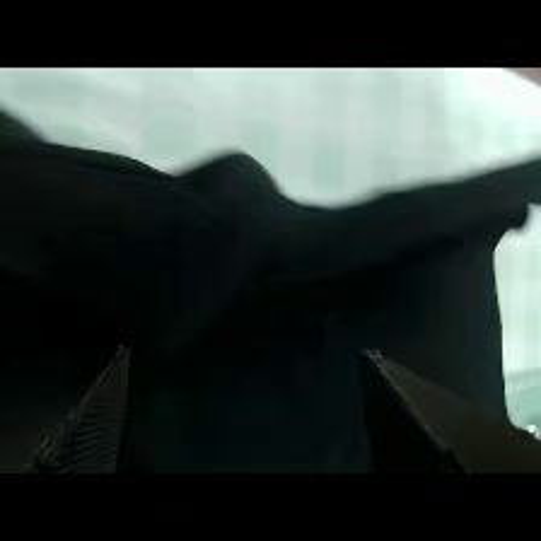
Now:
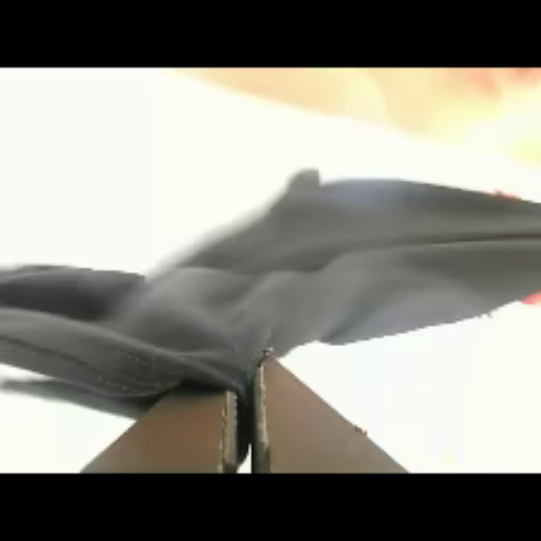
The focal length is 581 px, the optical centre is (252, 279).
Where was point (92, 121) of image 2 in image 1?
out of view
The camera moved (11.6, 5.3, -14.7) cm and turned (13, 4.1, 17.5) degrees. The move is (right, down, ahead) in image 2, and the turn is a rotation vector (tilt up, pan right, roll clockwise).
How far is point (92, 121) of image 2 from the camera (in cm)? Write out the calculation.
In image 1: out of view, so can't triangulate
Depth by eye ≈ 57.0 cm
